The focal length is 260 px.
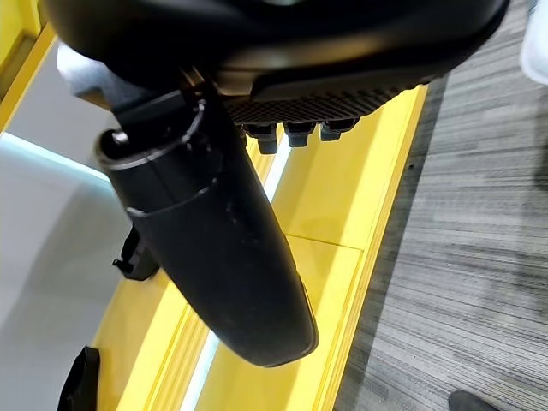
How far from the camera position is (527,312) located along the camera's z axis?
522 millimetres

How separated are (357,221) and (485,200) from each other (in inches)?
13.80

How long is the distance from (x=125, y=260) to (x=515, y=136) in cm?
100.5

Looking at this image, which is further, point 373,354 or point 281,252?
point 373,354

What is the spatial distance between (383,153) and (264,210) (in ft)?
2.053

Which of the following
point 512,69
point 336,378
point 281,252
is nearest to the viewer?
point 281,252

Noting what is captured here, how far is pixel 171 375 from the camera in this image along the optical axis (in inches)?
13.85

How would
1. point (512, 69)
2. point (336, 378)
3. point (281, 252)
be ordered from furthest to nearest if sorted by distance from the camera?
point (512, 69) → point (336, 378) → point (281, 252)

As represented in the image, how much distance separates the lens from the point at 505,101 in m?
0.707

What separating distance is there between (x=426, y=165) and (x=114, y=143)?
926 millimetres

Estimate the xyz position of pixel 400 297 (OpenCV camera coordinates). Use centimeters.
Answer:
(35.3, 23.5, 71.6)

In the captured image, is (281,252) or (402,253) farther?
(402,253)

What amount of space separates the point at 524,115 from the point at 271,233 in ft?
3.005

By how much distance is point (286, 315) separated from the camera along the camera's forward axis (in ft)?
0.244

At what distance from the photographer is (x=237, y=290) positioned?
65mm

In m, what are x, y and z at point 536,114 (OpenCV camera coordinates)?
(0.661, -0.245, 0.638)

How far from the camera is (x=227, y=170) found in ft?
0.176

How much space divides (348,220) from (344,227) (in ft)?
0.060

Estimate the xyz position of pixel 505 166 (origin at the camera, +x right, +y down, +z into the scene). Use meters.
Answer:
(0.587, -0.115, 0.650)

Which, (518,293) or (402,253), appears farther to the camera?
(402,253)

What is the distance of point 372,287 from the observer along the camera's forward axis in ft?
2.573

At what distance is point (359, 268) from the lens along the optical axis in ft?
1.823

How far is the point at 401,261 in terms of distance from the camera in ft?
2.465
